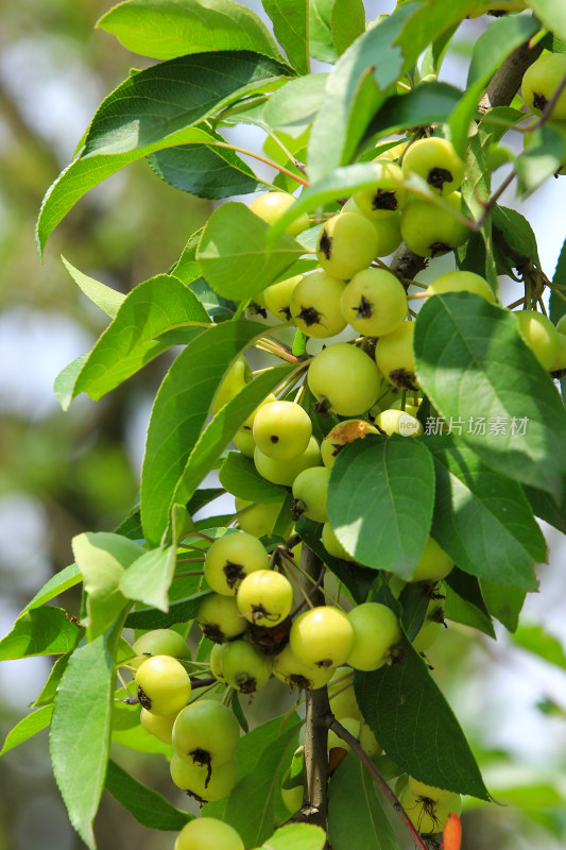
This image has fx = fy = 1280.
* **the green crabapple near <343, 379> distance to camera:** 0.316 m.
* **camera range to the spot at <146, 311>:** 0.328 m.
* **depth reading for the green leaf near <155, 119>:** 0.333 m.
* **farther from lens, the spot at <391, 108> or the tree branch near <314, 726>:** The tree branch near <314, 726>.
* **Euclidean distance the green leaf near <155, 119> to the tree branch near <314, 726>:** 0.166 m.
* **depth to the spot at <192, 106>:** 0.335 m.
